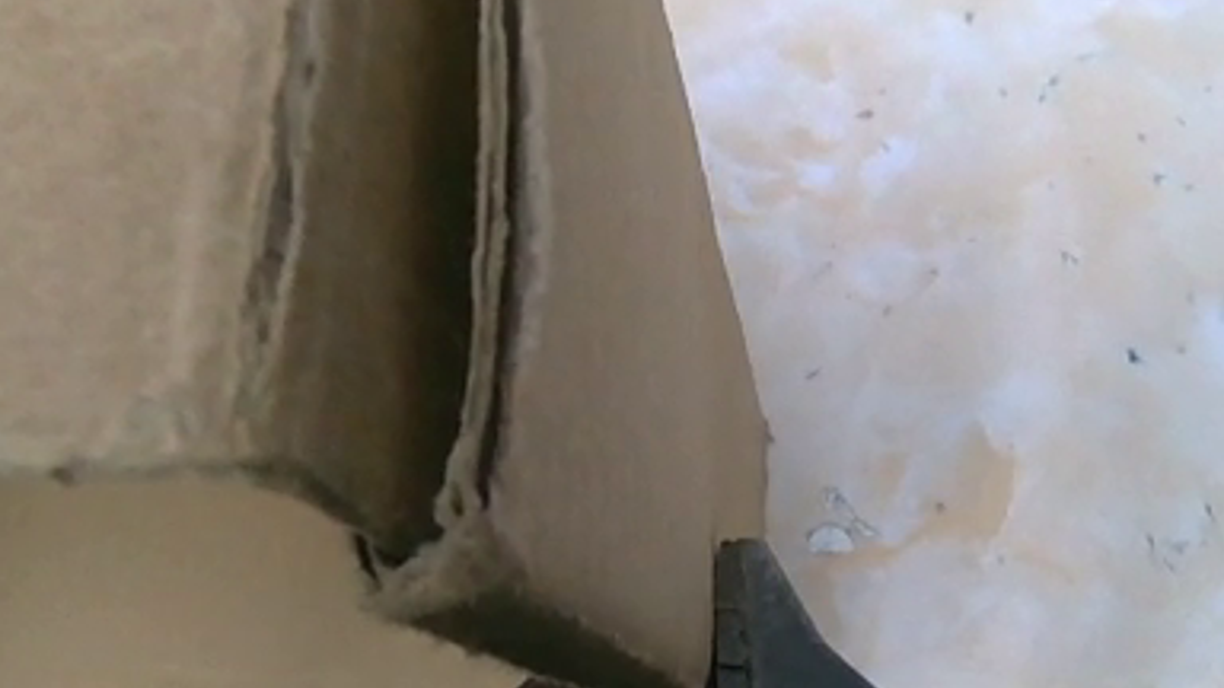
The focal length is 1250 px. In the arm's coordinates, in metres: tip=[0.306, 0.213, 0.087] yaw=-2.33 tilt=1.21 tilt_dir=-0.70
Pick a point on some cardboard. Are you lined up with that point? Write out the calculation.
Cardboard: at (199, 125)
Going straight down, the gripper lands at: (695, 593)
Offset right in the image ≈ -0.004 m
Offset up in the image ≈ -0.002 m
Image right, in the arm's axes = (cos(yaw), sin(yaw)) = (cos(-2.33), sin(-2.33)) = (-0.688, -0.725)
Image up, in the arm's axes = (-sin(yaw), cos(yaw)) = (0.725, -0.688)
Move = offset right * image right + offset up * image up = -0.004 * (-0.688, -0.725) + (-0.002) * (0.725, -0.688) = (0.001, 0.004) m
New position = tip + move = (0.306, 0.213) + (0.001, 0.004) = (0.307, 0.217) m
Distance to move = sqrt(0.001^2 + 0.004^2) = 0.004 m
Lined up (within 0.02 m)? 0.004 < 0.02, so yes
